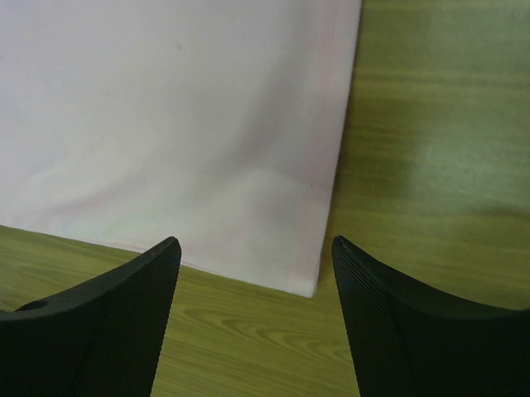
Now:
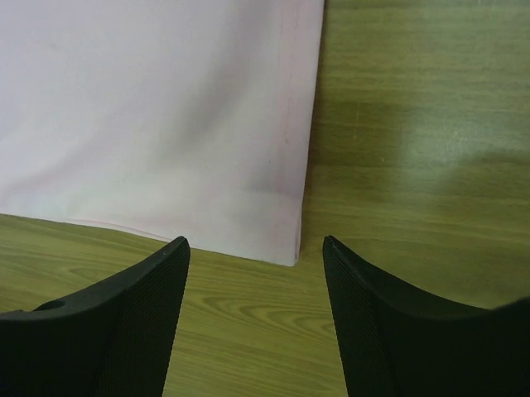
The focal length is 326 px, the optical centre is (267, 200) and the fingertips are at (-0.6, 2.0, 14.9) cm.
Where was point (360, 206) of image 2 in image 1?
[376, 246]
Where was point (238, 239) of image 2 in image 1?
[261, 270]
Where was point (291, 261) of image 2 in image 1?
[310, 292]
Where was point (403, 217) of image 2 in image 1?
[415, 258]
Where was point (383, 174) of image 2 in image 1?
[398, 219]
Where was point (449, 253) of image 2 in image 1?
[456, 292]
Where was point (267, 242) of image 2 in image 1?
[287, 274]
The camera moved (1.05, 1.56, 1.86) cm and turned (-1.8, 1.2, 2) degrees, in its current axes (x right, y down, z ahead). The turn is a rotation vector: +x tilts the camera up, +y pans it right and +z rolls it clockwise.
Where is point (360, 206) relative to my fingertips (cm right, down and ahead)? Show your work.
Same point in image 1: (376, 246)
Lens distortion: small
With the camera's turn undone = (376, 246) rotated by (1.8, -1.2, -2) degrees = (369, 232)
Disparity in y = 232 - 206 = 26 px
Pixels from centre = 232 - 200 = 32 px
Depth = (focal length · move down - pixels from centre · move ahead) / disparity = (326 · 1.56 - 32 · 1.86) / 26 = (508.56 - 59.52) / 26 = 449.04 / 26 = 17.3 cm
Right of the camera = (x - centre x) · depth / focal length = (360 - 267) · 17.3 / 326 = 4.9 cm
Down from the camera = (y - centre y) · depth / focal length = (206 - 200) · 17.3 / 326 = 0.3 cm
From the fingertips = (right, down, depth) - fingertips = (4.9, 0.3, 17.3) - (-0.6, 2.0, 14.9) = (5.5, -1.7, 2.4) cm
Between the fingers? no
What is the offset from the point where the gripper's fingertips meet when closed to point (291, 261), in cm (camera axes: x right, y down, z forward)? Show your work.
Same point in image 1: (310, 292)
Lens distortion: small
With the camera's turn undone = (310, 292) rotated by (1.8, -1.2, -2) degrees = (306, 279)
Disparity in y = 279 - 261 = 18 px
Pixels from centre = 279 - 200 = 79 px
Depth = (focal length · move down - pixels from centre · move ahead) / disparity = (326 · 1.56 - 79 · 1.86) / 18 = (508.56 - 146.94) / 18 = 361.62 / 18 = 20.1 cm
Right of the camera = (x - centre x) · depth / focal length = (291 - 267) · 20.1 / 326 = 1.5 cm
Down from the camera = (y - centre y) · depth / focal length = (261 - 200) · 20.1 / 326 = 3.8 cm
From the fingertips = (right, down, depth) - fingertips = (1.5, 3.8, 20.1) - (-0.6, 2.0, 14.9) = (2.1, 1.8, 5.2) cm
Between the fingers? no
